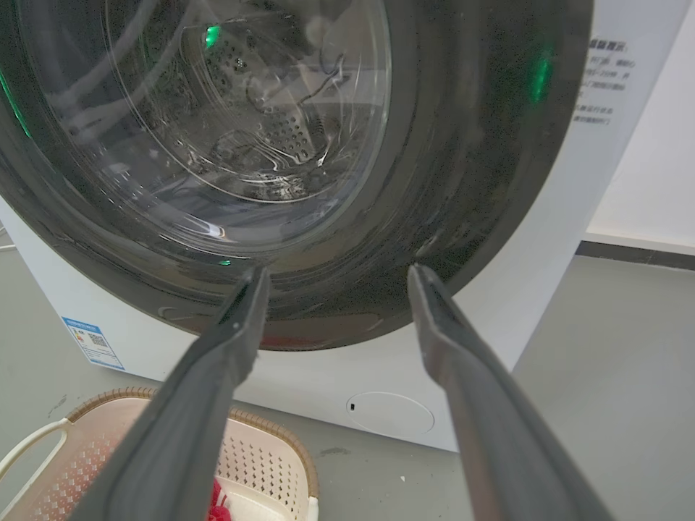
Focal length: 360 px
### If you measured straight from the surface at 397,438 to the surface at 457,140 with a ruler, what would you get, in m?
Straight line: 0.440m.

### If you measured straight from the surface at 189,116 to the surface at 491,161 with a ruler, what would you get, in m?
Straight line: 0.296m.

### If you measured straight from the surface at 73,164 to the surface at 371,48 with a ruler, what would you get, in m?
Straight line: 0.304m.

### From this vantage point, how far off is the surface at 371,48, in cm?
23.3cm or so.

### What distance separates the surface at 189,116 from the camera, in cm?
The surface at 189,116 sits about 35.5cm away.

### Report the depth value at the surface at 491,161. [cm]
Roughly 21.6cm.

